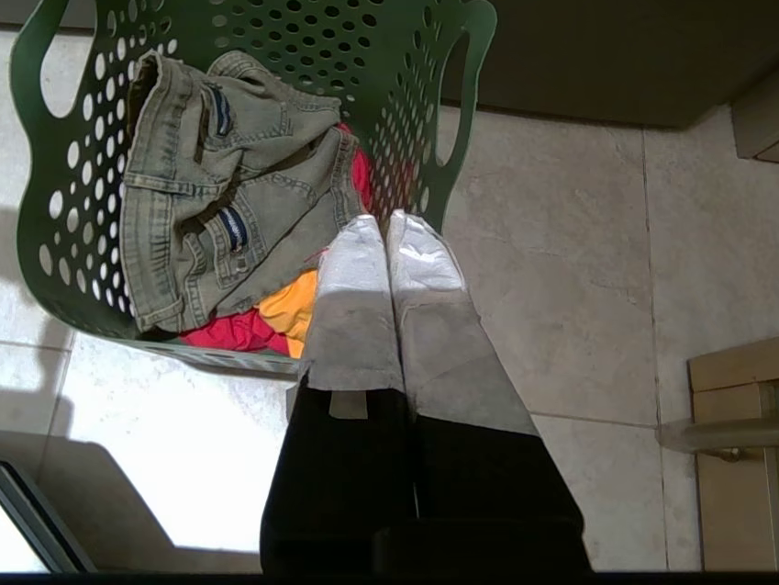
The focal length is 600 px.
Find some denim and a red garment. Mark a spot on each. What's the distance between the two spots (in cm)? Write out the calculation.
Denim: pixel (241, 200), depth ≈ 57.7 cm
Red garment: pixel (237, 333), depth ≈ 62.6 cm
Difference across the image ≈ 13.6 cm
Depth difference = 62.6 - 57.7 = 4.9 cm
Straight-line distance = √(difference across the image² + depth difference²) = √(13.6² + 4.9²) = 14.5 cm
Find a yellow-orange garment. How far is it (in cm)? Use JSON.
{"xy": [285, 308], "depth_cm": 59.4}
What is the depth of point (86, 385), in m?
0.63
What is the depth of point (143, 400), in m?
0.63
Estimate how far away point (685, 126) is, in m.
0.78
